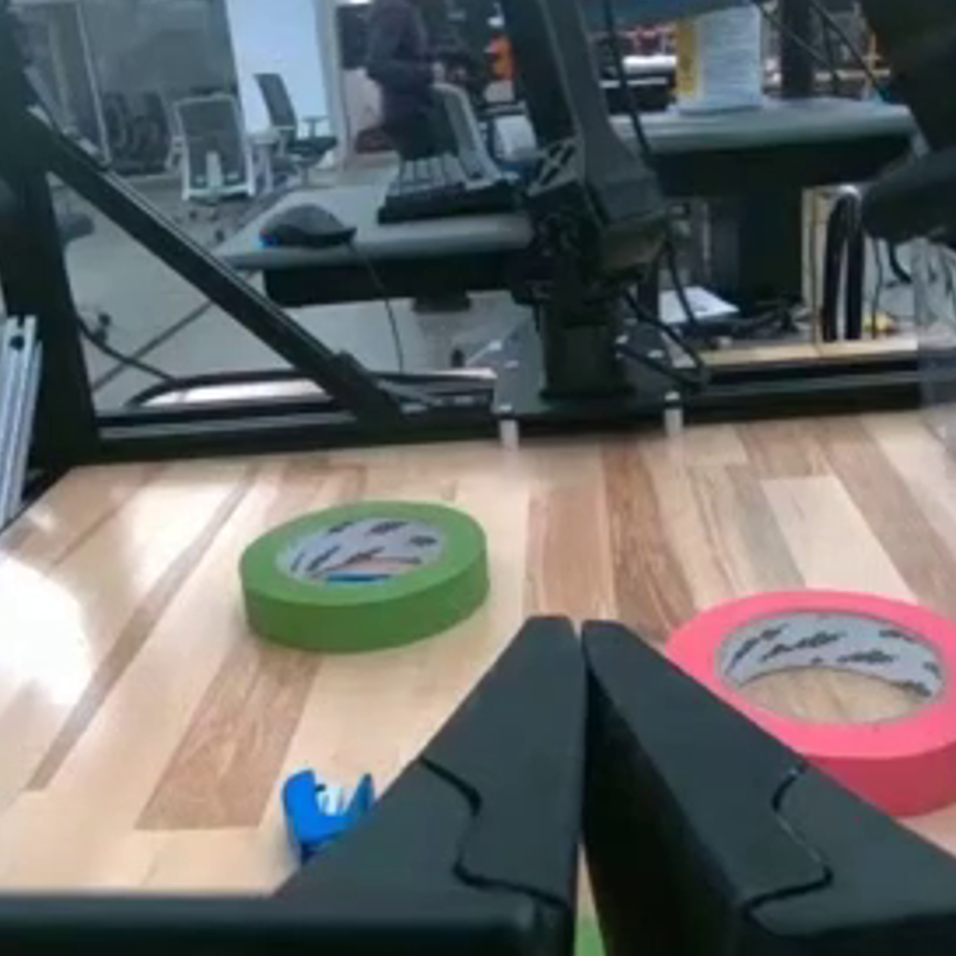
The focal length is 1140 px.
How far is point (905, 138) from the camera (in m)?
1.122
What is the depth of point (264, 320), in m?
0.744
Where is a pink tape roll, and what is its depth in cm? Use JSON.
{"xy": [915, 761], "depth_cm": 36.0}
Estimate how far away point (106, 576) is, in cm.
60.6
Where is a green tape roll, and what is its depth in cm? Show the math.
Position in the image: (365, 576)
Endpoints: (247, 594), (486, 558)
Size in pixels = √((486 - 247)² + (594 - 558)²) = 242 px
True size ≈ 11.1 cm
Distance from the camera = focal length × true size / size in pixels = 1140 × 11.1 / 242 = 52.3 cm
